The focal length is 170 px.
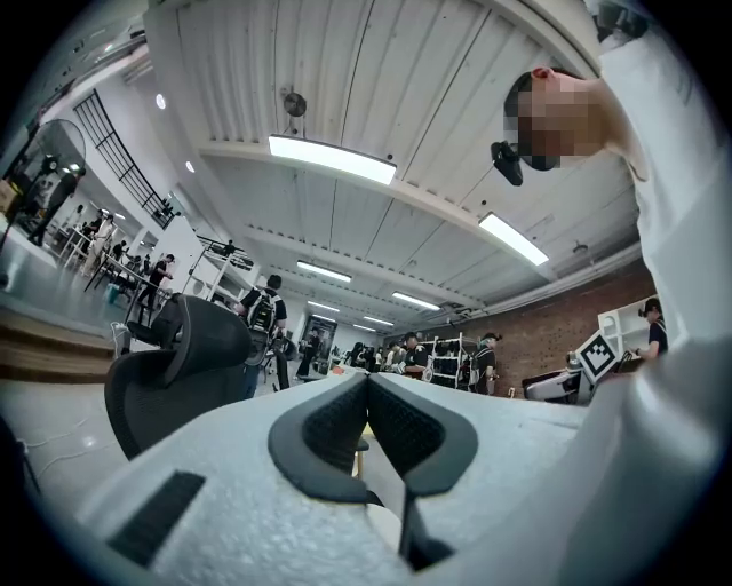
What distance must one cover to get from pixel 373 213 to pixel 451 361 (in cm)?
348.1

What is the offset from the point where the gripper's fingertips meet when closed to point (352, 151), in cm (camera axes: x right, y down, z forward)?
(-11.9, -118.1, 107.4)

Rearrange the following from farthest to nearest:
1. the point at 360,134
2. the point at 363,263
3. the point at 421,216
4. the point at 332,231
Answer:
the point at 363,263
the point at 332,231
the point at 421,216
the point at 360,134

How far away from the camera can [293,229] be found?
295.8 cm

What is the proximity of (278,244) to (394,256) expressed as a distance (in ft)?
7.506

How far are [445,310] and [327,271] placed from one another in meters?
3.049

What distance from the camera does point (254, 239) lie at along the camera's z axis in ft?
11.341

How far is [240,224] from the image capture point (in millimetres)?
2957

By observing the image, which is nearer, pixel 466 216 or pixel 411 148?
pixel 411 148

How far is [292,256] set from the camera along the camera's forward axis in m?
3.887

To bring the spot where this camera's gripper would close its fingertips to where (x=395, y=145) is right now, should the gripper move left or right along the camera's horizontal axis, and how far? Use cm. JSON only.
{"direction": "right", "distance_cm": 26.4}

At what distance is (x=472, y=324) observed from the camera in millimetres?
3858

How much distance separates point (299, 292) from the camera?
4.989 meters

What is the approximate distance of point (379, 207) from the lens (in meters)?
2.126

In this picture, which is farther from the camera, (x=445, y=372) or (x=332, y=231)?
(x=445, y=372)

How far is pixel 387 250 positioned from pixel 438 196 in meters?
1.335

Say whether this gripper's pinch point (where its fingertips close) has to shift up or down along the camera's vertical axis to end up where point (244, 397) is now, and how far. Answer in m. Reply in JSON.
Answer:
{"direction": "down", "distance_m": 1.313}

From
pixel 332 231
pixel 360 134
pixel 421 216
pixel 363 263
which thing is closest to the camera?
pixel 360 134

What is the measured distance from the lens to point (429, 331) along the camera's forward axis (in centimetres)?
540.2

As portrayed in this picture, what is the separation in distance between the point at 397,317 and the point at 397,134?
4607mm

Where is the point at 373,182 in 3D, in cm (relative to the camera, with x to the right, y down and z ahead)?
(7.0, -107.7, 156.7)

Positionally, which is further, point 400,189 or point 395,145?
point 400,189

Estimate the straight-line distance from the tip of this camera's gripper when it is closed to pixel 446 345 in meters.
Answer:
4.389

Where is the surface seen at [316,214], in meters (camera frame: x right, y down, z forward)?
(-0.778, -1.166, 2.492)

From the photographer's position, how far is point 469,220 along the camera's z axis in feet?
5.707

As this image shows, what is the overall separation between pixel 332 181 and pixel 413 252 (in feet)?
5.501

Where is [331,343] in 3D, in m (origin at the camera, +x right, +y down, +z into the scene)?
(-1.108, 1.704, 5.202)
